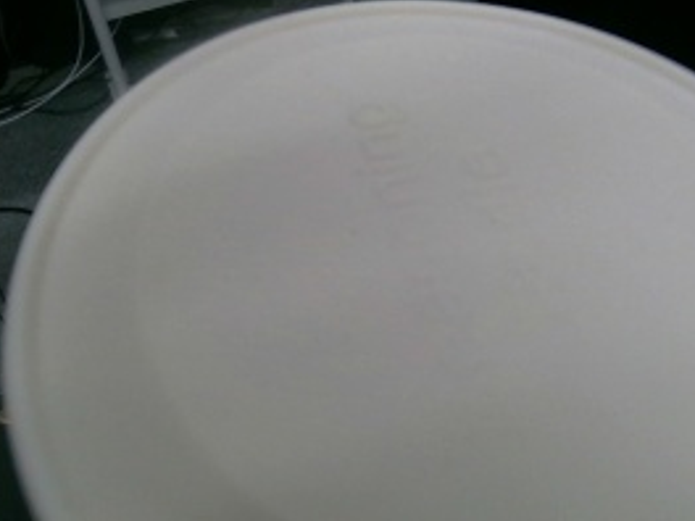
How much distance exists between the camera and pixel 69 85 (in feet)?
5.84

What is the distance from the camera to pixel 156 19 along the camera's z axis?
1.94 meters

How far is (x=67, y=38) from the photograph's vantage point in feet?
6.13

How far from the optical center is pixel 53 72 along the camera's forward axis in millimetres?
1822

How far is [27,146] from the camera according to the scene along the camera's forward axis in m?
1.60

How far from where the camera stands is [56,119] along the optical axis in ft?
5.49

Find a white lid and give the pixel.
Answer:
(435, 309)

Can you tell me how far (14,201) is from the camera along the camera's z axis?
1468 millimetres

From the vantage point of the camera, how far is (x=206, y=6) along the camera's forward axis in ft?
6.55
